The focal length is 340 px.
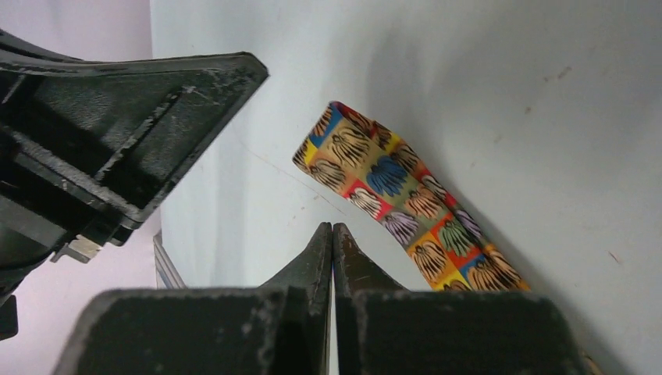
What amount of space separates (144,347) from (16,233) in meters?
0.154

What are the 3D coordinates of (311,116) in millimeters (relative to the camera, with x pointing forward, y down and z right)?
(219, -47, -14)

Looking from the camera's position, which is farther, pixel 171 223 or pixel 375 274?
pixel 171 223

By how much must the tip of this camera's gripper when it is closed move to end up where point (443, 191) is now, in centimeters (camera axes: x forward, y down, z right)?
(0.3, -1.6, 5.1)

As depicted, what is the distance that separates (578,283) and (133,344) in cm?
14.1

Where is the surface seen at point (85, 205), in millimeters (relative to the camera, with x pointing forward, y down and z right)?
(134, 7, -100)

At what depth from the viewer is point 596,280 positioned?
0.116m

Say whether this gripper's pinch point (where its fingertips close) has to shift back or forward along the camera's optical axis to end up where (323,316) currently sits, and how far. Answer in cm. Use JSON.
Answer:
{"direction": "back", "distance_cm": 8.7}

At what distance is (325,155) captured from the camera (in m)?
0.154

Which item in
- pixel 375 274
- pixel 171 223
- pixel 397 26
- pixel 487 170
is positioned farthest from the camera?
pixel 171 223

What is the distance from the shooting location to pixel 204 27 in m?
0.315

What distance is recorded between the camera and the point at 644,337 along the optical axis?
0.109 meters

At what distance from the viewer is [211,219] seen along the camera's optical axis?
0.385 m

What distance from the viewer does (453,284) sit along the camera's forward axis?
147 mm

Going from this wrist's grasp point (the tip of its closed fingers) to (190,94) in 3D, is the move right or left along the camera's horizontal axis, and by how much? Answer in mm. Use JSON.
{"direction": "left", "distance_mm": 59}

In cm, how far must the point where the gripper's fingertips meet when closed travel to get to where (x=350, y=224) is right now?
6.1

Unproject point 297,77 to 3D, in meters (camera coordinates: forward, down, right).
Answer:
(0.223, -0.073, -0.025)

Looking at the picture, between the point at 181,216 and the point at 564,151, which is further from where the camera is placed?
the point at 181,216

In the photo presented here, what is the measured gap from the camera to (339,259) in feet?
0.322

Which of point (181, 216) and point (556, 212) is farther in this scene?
point (181, 216)

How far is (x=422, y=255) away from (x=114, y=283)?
0.677 metres

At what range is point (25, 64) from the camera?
11.6 centimetres

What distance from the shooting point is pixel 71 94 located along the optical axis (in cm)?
12.8

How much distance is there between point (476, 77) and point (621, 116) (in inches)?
1.97

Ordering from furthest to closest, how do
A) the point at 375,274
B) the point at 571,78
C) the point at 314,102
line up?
the point at 314,102 → the point at 571,78 → the point at 375,274

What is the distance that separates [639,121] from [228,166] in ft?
0.980

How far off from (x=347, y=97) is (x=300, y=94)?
4.5 cm
